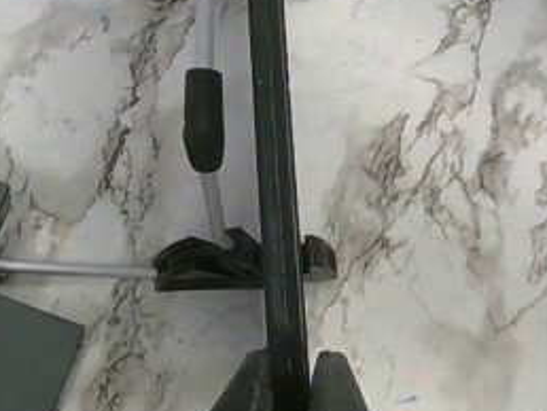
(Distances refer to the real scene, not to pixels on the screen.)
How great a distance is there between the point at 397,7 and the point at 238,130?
0.377ft

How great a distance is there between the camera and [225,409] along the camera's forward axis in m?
0.114

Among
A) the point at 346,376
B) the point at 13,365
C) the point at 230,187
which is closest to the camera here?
the point at 346,376

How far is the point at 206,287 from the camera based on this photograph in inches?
13.18

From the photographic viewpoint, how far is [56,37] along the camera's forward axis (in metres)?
0.356

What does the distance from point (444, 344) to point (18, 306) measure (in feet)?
0.593

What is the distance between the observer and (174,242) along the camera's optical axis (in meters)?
0.331

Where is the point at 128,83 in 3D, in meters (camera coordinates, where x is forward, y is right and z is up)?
(0.359, -0.060, 0.051)

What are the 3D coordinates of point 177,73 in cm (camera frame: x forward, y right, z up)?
(36.7, -4.1, 5.6)

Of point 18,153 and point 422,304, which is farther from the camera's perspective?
point 422,304

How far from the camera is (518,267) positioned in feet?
1.271

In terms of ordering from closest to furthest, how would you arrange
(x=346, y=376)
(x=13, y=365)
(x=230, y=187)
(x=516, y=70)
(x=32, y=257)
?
(x=346, y=376), (x=13, y=365), (x=32, y=257), (x=230, y=187), (x=516, y=70)

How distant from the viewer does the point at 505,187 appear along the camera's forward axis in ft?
1.311

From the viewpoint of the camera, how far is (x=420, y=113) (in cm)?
39.8

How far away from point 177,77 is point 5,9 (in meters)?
0.073

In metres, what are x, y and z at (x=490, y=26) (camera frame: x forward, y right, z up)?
(0.427, 0.112, 0.092)

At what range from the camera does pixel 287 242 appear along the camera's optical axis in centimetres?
12.3

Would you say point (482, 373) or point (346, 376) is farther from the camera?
point (482, 373)

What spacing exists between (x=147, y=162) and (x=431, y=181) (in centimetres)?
13.2

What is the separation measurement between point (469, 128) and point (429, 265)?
0.250ft

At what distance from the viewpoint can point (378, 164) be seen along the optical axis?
15.07 inches
